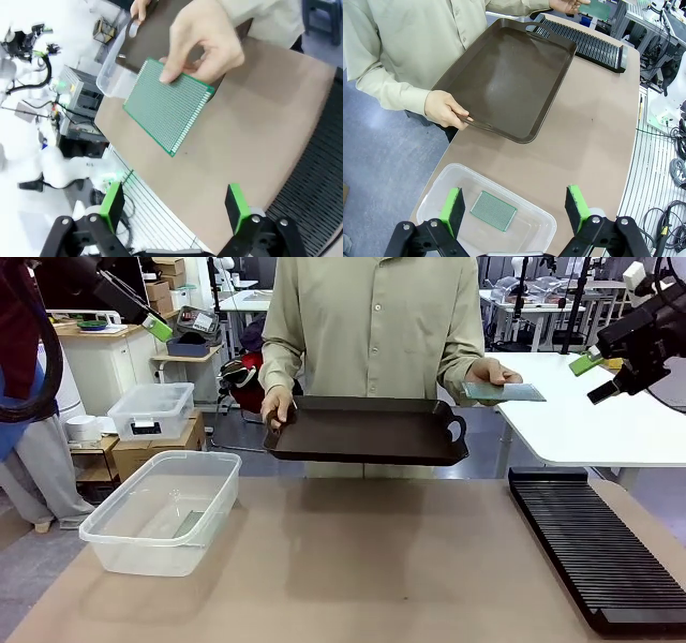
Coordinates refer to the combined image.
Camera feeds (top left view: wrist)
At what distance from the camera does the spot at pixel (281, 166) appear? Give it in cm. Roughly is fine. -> Roughly 41 centimetres from the viewpoint.
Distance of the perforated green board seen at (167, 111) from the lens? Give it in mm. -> The perforated green board seen at (167, 111) sits about 224 millimetres away.
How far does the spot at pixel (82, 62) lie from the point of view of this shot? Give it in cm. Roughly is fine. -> Depth: 263 centimetres.
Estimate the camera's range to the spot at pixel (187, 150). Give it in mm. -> Its depth is about 591 millimetres.
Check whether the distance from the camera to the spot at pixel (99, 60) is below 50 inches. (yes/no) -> no
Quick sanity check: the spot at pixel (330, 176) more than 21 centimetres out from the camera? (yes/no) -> yes
